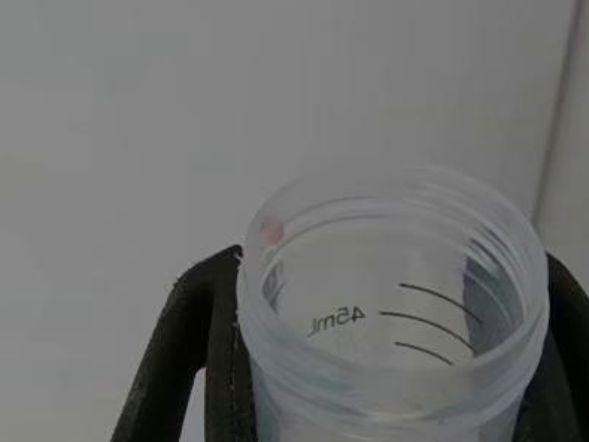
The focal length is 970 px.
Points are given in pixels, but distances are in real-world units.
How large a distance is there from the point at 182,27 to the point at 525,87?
12.1cm

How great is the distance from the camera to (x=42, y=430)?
354 mm

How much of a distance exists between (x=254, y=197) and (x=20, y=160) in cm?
7.8

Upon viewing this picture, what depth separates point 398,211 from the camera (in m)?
0.163

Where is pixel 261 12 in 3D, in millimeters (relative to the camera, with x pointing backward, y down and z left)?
(-295, -61, 10)

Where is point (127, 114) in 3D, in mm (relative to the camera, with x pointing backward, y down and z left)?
(-298, -32, 51)

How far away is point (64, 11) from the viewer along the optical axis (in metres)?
0.277

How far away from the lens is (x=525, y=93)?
33.8 centimetres

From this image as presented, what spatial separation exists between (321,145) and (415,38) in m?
0.045

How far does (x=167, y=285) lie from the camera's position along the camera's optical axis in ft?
1.100

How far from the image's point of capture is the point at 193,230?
326mm

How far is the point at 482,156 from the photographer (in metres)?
0.345

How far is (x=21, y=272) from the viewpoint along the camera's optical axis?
1.033ft

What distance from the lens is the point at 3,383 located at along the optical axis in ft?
1.102

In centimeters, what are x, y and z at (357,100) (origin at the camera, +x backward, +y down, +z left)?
(-31.9, -3.8, -2.0)
